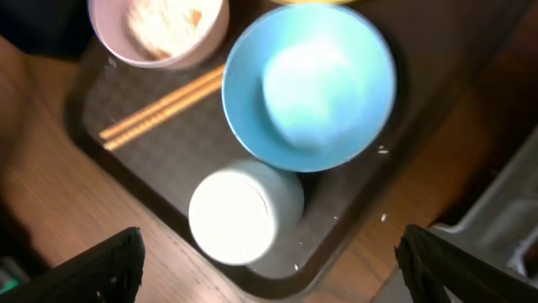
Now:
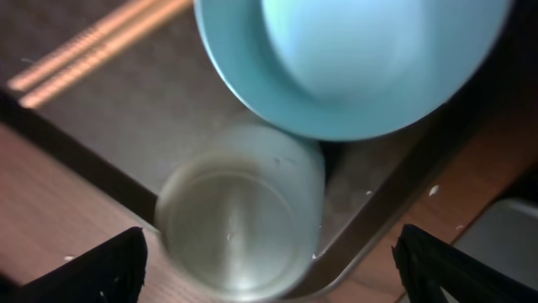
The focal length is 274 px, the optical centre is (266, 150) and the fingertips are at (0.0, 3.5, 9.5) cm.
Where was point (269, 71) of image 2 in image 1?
[264, 130]
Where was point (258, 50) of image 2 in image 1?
[258, 117]
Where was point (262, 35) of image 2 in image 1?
[262, 108]
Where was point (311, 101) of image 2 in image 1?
[291, 149]
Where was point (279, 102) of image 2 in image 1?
[267, 148]
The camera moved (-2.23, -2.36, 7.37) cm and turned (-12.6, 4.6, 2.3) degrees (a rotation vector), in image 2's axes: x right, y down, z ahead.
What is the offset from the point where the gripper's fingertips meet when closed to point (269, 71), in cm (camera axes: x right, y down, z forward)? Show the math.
In image 1: (264, 130)
Lens distortion: small
With the camera's turn undone = (264, 130) rotated by (12.6, -4.6, -2.3) degrees = (239, 68)
Disparity in x = 239 - 269 = -30 px
Pixels from centre = 239 - 266 = -27 px
Depth = (focal length * move right - pixels from centre * move ahead) / disparity = (274 * (-2.23) - (-27) * 7.37) / (-30) = (-611.02 - (-198.99)) / (-30) = -412.03 / (-30) = 13.7 cm
Right of the camera = (x - centre x) * depth / focal length = (269 - 266) * 13.7 / 274 = 0.1 cm
Down from the camera = (y - centre y) * depth / focal length = (71 - 150) * 13.7 / 274 = -3.9 cm
From the fingertips = (right, down, depth) - fingertips = (0.1, -3.9, 13.7) - (0.0, 3.5, 9.5) = (0.1, -7.4, 4.2) cm
Between the fingers? no
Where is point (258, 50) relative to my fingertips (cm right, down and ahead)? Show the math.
In image 1: (258, 117)
Lens distortion: small
With the camera's turn undone = (258, 117) rotated by (12.6, -4.6, -2.3) degrees = (232, 54)
Disparity in x = 232 - 258 = -26 px
Pixels from centre = 232 - 266 = -34 px
Depth = (focal length * move right - pixels from centre * move ahead) / disparity = (274 * (-2.23) - (-34) * 7.37) / (-26) = (-611.02 - (-250.58)) / (-26) = -360.44 / (-26) = 13.9 cm
Right of the camera = (x - centre x) * depth / focal length = (258 - 266) * 13.9 / 274 = -0.4 cm
Down from the camera = (y - centre y) * depth / focal length = (50 - 150) * 13.9 / 274 = -5.1 cm
From the fingertips = (right, down, depth) - fingertips = (-0.4, -5.1, 13.9) - (0.0, 3.5, 9.5) = (-0.4, -8.6, 4.4) cm
Between the fingers? no
